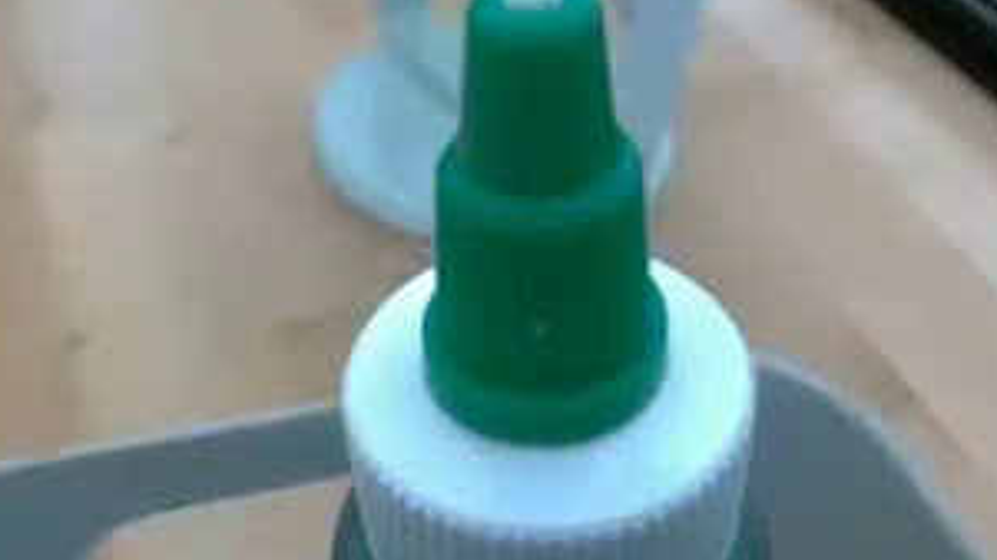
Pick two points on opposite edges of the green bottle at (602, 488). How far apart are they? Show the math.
Actual span ≈ 2.6 cm
Endpoints: (356, 488), (743, 488)
Apparent span = 743 - 356 = 387 px
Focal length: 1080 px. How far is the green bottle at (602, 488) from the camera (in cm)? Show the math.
Distance from the camera = focal length × actual span / apparent span = 1080 × 2.6 / 387 = 7.3 cm
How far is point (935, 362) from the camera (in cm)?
26.8
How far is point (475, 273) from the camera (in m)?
0.068
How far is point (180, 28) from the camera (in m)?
0.352
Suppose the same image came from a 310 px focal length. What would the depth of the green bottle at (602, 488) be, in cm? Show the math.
Distance from the camera = focal length × actual span / apparent span = 310 × 2.6 / 387 = 2.1 cm
